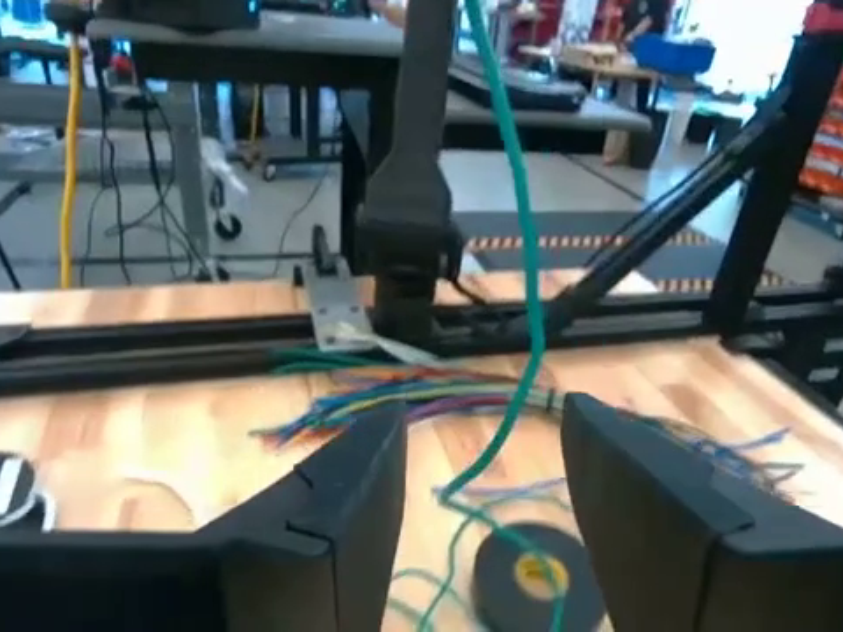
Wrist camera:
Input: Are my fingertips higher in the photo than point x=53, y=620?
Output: yes
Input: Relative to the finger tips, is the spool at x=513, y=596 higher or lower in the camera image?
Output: lower
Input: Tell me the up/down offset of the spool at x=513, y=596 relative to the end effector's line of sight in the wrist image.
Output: down: 191 millimeters
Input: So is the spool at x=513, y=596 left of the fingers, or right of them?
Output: right
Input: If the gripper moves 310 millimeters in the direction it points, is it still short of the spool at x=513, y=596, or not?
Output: no
